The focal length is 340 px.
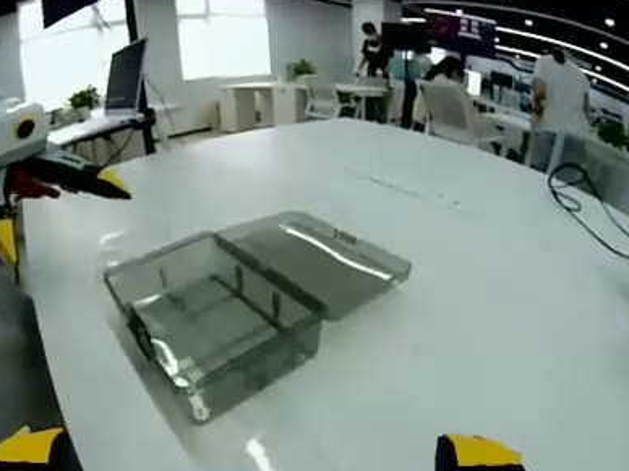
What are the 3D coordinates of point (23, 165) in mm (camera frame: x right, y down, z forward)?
(-320, -95, 280)

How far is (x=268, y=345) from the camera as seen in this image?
0.653ft

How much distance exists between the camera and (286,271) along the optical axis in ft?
1.008

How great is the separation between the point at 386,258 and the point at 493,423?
0.184m

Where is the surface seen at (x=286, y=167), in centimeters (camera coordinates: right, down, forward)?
(-5.5, -14.0, 69.4)

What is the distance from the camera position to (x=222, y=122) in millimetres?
4923

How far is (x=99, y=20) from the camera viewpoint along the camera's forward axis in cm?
334.0

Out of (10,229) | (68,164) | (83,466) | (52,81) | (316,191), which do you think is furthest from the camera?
(52,81)

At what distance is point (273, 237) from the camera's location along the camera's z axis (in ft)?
1.201

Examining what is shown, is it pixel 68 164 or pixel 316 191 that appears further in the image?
pixel 316 191

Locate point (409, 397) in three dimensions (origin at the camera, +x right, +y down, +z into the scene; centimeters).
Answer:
(7.2, 11.2, 21.9)

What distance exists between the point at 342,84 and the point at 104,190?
3.866 m

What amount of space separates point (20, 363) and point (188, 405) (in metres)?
0.187

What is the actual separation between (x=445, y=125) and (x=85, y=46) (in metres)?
4.462

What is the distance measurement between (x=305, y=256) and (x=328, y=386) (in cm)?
14.0

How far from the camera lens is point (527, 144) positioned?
2197 millimetres

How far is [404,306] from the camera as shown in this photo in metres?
0.312

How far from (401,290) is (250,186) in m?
0.349

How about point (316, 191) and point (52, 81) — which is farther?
point (52, 81)

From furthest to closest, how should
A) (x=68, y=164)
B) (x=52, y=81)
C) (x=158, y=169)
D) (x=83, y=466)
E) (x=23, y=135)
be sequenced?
(x=52, y=81)
(x=158, y=169)
(x=68, y=164)
(x=23, y=135)
(x=83, y=466)

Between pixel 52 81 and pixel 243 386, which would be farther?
pixel 52 81

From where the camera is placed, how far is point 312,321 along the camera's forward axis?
22.2cm

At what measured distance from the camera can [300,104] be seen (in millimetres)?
3881
